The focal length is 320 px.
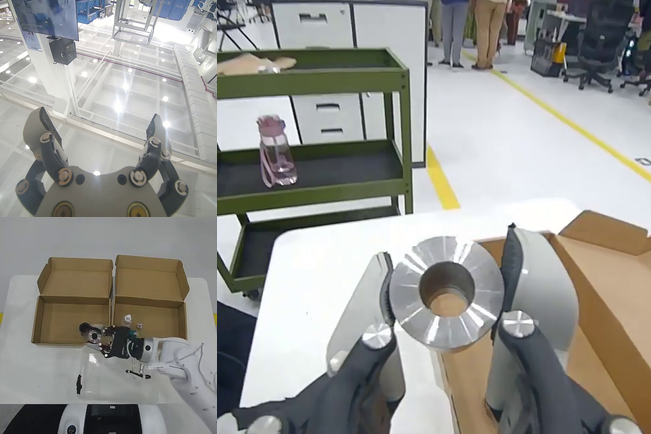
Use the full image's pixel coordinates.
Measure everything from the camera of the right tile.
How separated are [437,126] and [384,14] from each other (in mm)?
1106

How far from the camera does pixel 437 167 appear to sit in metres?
2.119

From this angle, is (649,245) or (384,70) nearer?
(649,245)

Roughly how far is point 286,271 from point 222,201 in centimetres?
57.2

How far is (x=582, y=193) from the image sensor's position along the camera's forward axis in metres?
1.864

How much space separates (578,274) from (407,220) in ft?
1.090

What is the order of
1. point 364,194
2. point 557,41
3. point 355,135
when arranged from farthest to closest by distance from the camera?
point 557,41 → point 355,135 → point 364,194

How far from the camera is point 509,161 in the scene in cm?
218.4

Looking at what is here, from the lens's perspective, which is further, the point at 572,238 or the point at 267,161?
the point at 267,161

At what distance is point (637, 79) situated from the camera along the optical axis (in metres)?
3.864

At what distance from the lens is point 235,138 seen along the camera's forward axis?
2.384 m

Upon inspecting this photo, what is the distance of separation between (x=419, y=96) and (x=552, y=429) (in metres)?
1.986

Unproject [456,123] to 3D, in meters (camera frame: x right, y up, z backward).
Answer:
(0.170, 0.760, -2.718)

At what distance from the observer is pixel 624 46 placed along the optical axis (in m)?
3.785

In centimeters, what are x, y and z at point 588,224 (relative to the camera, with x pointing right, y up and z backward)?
(23.7, -1.0, -47.6)

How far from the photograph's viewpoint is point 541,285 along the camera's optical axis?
99 millimetres

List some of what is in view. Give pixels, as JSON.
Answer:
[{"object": "silver metal ring", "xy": [446, 298]}]

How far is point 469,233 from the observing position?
0.583m
